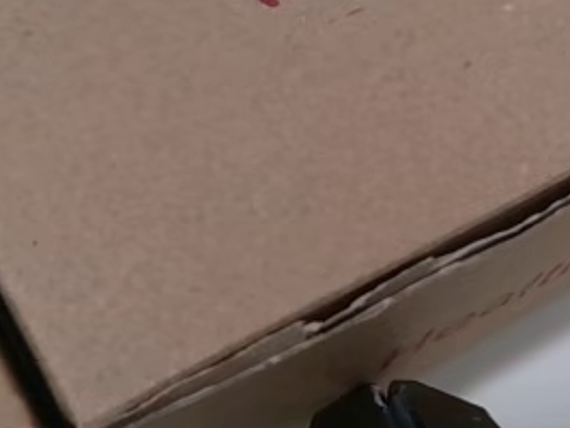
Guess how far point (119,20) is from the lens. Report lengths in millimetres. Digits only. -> 97
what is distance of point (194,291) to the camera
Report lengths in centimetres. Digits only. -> 7.6
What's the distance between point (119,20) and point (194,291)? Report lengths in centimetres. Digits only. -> 3.7
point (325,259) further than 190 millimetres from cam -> nope
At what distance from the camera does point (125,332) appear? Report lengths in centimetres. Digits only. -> 7.3
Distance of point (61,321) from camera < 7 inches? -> yep
